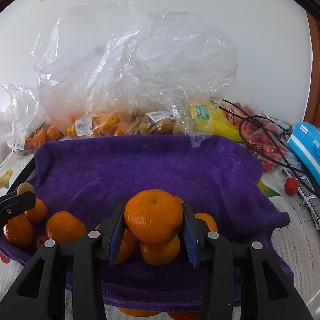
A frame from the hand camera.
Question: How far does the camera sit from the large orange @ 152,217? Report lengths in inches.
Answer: Approximately 3.5 inches

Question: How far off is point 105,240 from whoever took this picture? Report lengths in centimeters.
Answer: Approximately 6.9 centimeters

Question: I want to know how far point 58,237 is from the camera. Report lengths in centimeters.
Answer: Approximately 9.8 centimeters

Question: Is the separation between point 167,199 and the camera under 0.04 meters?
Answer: No

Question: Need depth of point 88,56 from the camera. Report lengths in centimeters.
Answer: Approximately 16.1 centimeters

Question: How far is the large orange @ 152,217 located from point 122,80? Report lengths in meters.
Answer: Approximately 0.208 meters

